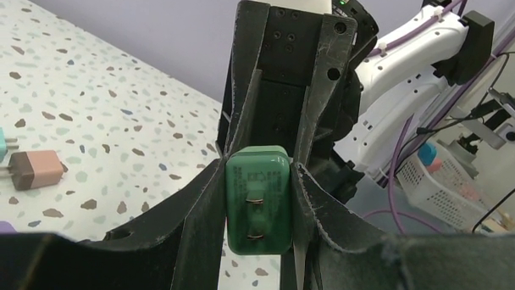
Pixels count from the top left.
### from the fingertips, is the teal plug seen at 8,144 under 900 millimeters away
Yep

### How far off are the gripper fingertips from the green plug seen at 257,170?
1.6 centimeters

